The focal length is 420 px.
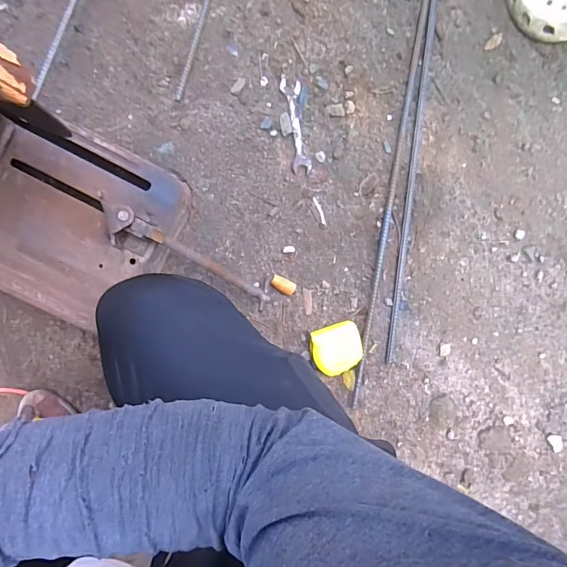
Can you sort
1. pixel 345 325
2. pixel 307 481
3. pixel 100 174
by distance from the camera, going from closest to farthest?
pixel 307 481 < pixel 100 174 < pixel 345 325

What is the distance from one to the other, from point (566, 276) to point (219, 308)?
2.240ft

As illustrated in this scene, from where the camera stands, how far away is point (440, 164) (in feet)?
2.548

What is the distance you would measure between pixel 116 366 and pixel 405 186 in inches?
22.32

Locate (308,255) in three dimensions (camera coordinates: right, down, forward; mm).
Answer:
(43, -49, 747)

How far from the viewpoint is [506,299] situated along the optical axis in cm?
79.3

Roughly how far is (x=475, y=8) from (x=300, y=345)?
2.238ft

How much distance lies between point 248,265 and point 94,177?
10.81 inches

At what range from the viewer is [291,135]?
2.439 feet

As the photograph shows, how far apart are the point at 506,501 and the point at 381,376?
0.344 meters

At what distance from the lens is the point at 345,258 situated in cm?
75.6

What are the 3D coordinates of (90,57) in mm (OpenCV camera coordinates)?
(-324, -378, 729)

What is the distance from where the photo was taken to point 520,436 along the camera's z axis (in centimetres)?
78.5

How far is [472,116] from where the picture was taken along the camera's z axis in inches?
31.01

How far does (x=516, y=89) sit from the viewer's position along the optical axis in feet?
2.622

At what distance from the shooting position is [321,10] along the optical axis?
762 mm

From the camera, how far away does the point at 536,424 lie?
0.788 m

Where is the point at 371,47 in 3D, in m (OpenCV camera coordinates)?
(0.154, -0.412, 0.767)

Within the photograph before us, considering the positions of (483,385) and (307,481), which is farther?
(483,385)

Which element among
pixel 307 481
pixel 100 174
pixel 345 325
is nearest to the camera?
pixel 307 481

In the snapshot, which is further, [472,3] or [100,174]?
[472,3]

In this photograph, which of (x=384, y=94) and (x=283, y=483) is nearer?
(x=283, y=483)

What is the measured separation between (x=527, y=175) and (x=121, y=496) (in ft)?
2.784
